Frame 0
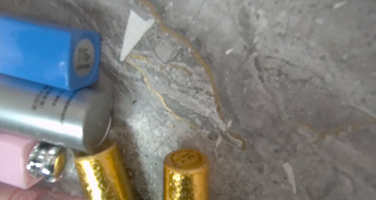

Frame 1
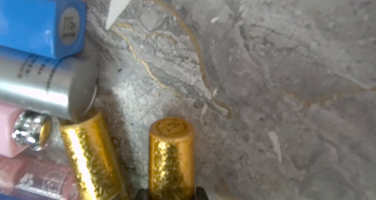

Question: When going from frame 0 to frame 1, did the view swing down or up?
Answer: Down

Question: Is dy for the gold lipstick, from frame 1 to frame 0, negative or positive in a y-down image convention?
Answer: Positive

